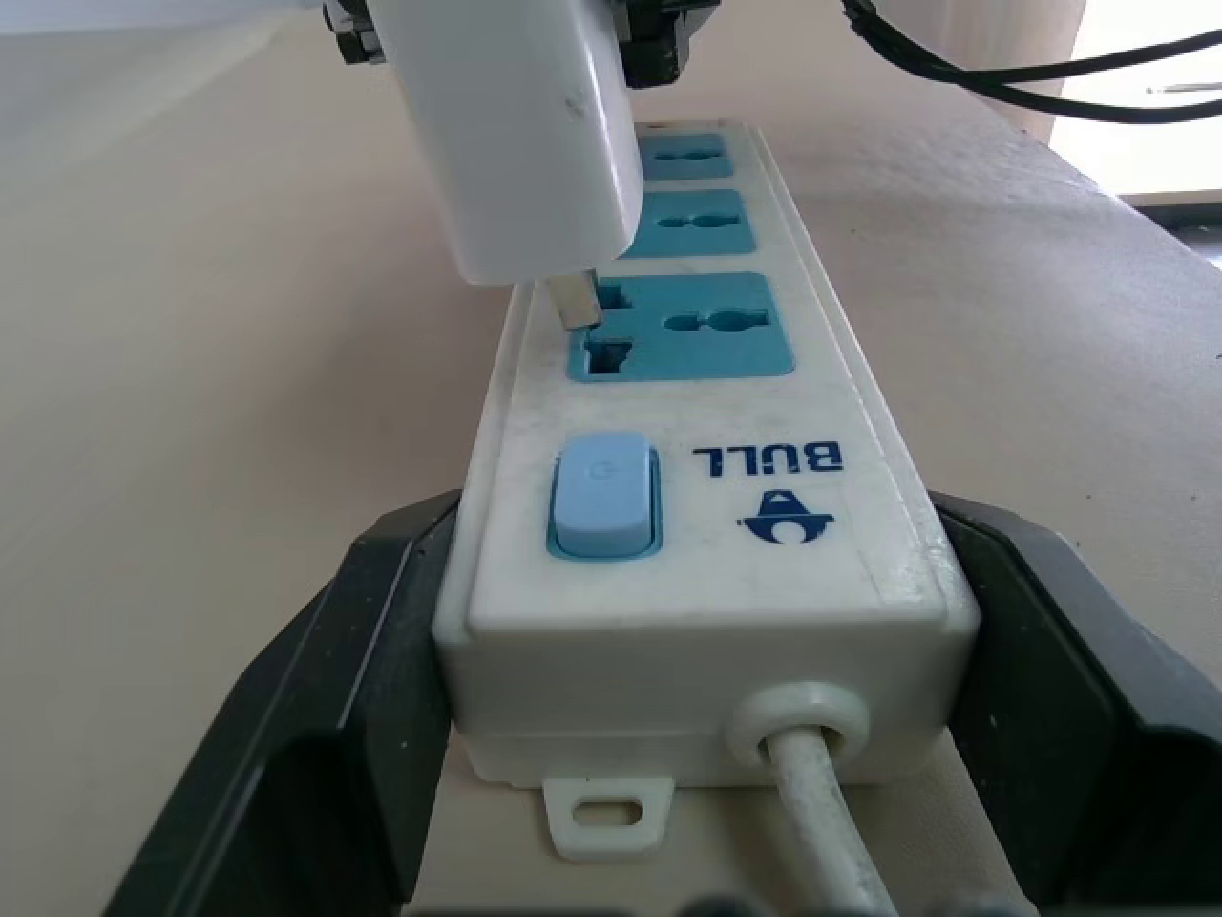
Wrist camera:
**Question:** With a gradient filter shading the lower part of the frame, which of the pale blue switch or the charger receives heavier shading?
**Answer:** the pale blue switch

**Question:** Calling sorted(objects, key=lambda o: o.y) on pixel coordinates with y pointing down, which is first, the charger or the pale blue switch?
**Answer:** the charger

